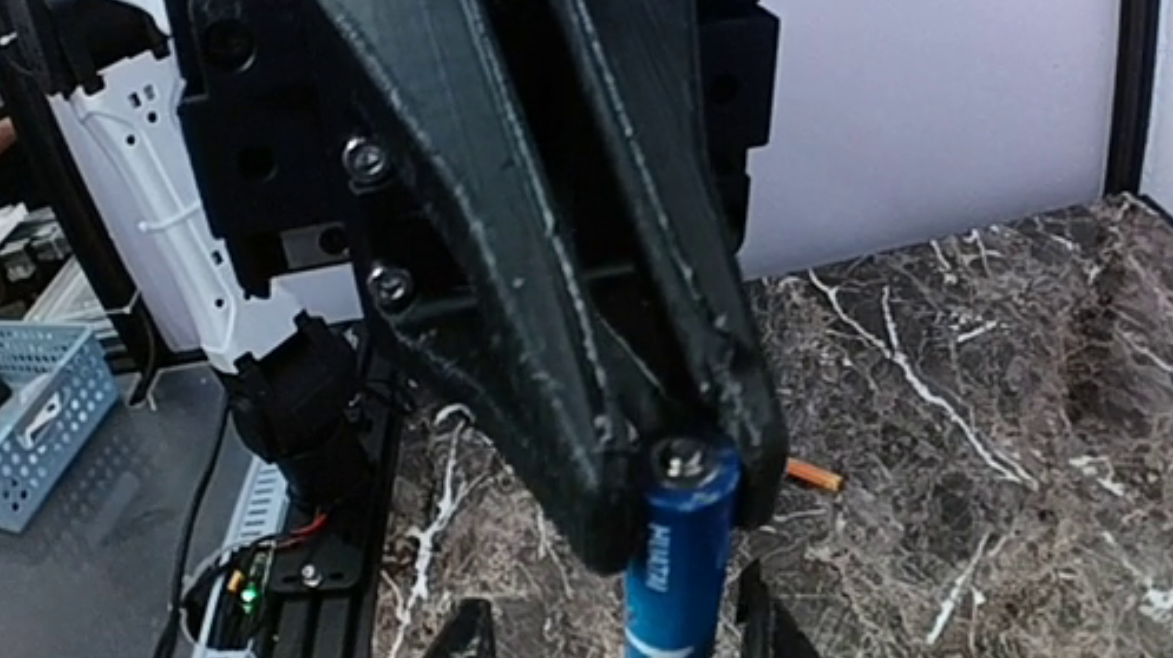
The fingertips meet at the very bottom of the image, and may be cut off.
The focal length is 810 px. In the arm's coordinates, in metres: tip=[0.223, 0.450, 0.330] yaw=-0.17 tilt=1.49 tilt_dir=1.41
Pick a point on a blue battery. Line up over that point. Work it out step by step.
Blue battery: pixel (683, 581)
Spot straight below the gripper: (618, 631)
Gap right in the image ≈ 0.010 m
Gap up in the image ≈ -0.010 m (measured in the arm's xy plane; from this camera angle, the point appears above the landing spot)
Image right, in the arm's axes = (cos(yaw), sin(yaw)) = (cos(-0.17), sin(-0.17)) = (0.986, -0.169)
Image up, in the arm's axes = (-sin(yaw), cos(yaw)) = (0.169, 0.986)
Move = gap right × image right + gap up × image up = 0.010 × (0.986, -0.169) + (-0.010) × (0.169, 0.986) = (0.008, -0.012) m
New position = tip + move = (0.223, 0.450) + (0.008, -0.012) = (0.231, 0.438) m
Distance to move = √(0.008² + (-0.012)²) = 0.014 m
Lined up before moving (within 0.02 m)? 0.014 < 0.02, so yes
